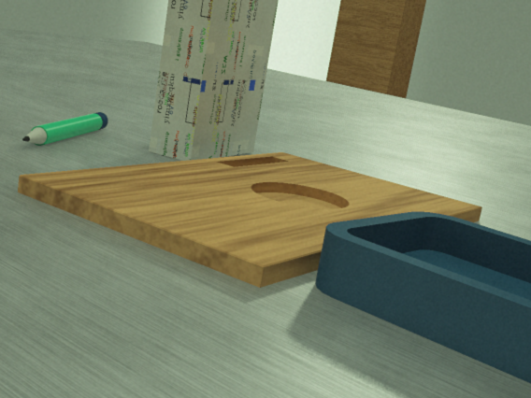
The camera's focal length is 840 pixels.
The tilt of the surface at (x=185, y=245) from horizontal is 90°.
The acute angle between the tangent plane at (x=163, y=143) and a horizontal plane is 90°.
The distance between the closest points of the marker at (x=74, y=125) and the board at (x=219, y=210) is 7.1 centimetres.
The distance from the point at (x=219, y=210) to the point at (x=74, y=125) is 18.0 centimetres.
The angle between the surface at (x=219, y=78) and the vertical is 0°.
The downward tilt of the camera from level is 13°.
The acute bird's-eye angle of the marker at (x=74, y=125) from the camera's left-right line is 78°.
